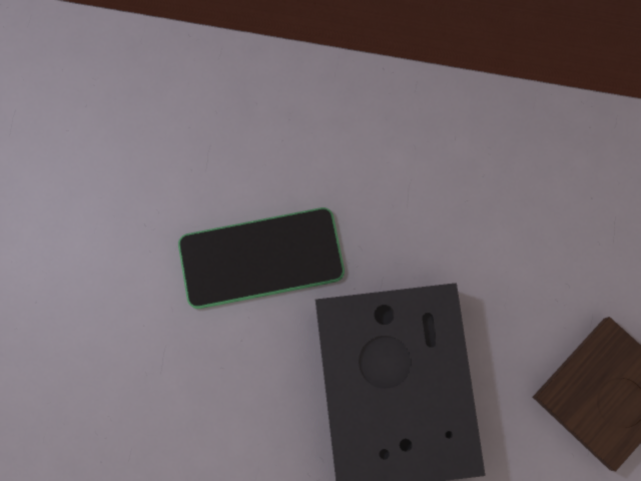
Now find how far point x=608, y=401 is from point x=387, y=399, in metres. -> 0.213 m
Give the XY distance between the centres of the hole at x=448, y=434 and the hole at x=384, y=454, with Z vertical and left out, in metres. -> 0.061 m
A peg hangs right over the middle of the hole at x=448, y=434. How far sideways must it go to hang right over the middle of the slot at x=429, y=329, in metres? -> 0.096 m
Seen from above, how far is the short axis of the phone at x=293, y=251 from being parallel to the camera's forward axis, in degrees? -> 11 degrees
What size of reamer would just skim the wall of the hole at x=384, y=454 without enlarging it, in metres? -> 0.009 m
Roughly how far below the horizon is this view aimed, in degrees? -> 79 degrees
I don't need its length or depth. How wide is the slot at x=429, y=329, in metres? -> 0.010 m
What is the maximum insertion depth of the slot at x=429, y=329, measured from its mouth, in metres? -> 0.008 m
